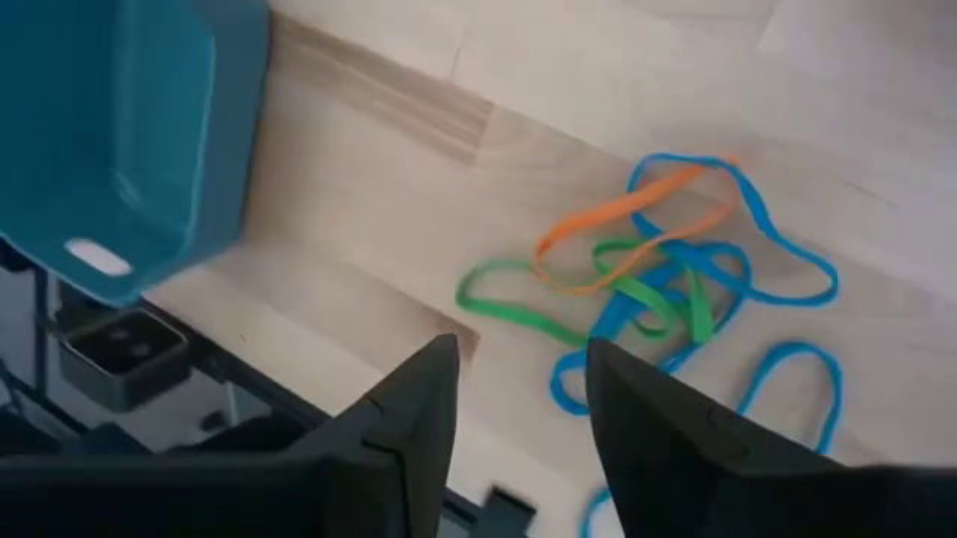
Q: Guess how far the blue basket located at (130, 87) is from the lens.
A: Roughly 242 millimeters.
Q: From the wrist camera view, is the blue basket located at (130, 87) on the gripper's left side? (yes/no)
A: Yes.
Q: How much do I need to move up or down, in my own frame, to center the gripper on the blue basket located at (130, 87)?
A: Up 58 millimeters.
